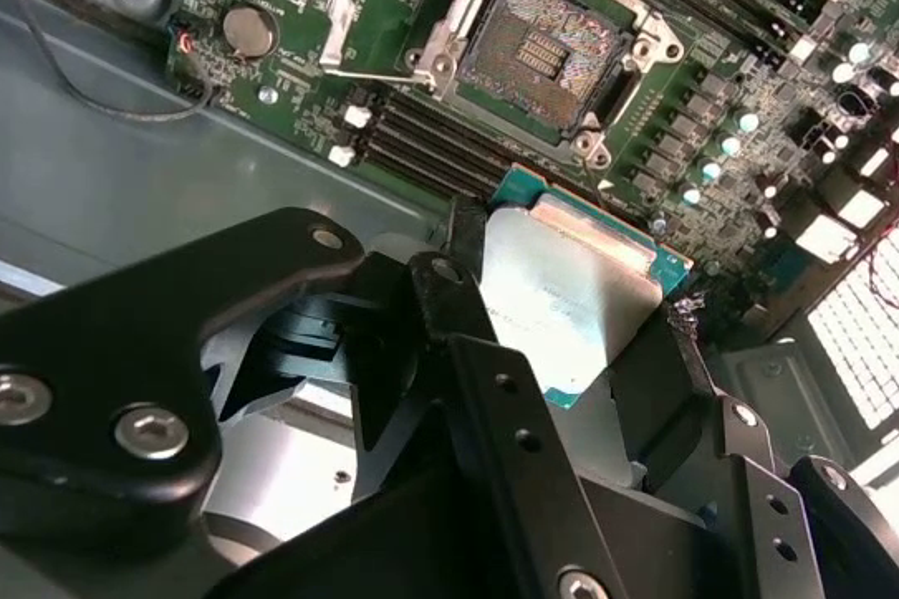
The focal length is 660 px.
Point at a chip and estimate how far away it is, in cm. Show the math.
Position in the image: (542, 55)
Edge pixels: (481, 19), (604, 82)
Size in the image = sqrt((604 - 481)^2 + (82 - 19)^2) = 138 px
True size ≈ 5.8 cm
Depth = focal length * true size / size in the image = 660 * 5.8 / 138 = 27.7 cm
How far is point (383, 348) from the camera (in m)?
0.112
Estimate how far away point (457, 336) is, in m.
0.095
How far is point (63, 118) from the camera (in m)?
0.245
